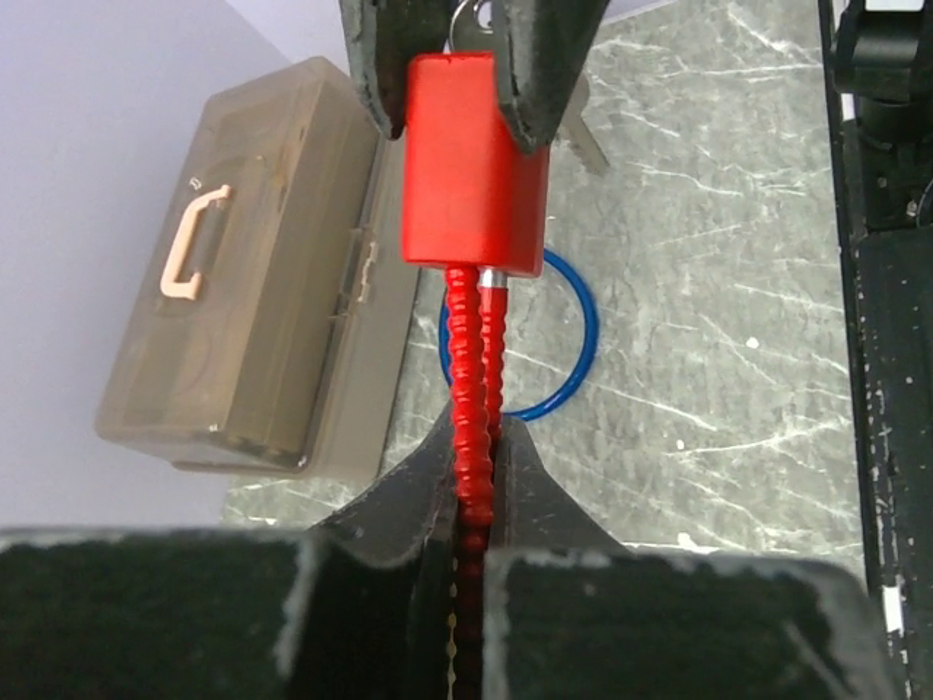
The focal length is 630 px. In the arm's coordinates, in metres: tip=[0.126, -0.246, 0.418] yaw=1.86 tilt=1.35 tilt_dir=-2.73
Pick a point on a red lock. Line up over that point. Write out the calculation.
Red lock: pixel (475, 183)
Where the gripper would land: (761, 577)
Error right in the picture: about 0.034 m (measured parallel to the ground, though from here the point appears left of the landing spot)
Error up in the picture: about 0.012 m
Picture right, in the arm's axes = (cos(yaw), sin(yaw)) = (cos(1.86), sin(1.86)) = (-0.285, 0.958)
Picture up, in the arm's axes = (-sin(yaw), cos(yaw)) = (-0.958, -0.285)
Move = error right * picture right + error up * picture up = 0.034 * (-0.285, 0.958) + 0.012 * (-0.958, -0.285) = (-0.021, 0.029) m
Goal = tip + move = (0.126, -0.246) + (-0.021, 0.029) = (0.105, -0.217) m
Length of the move = sqrt((-0.021)^2 + 0.029^2) = 0.036 m
Lined up before moving (within 0.02 m)? 0.036 >= 0.02, so no
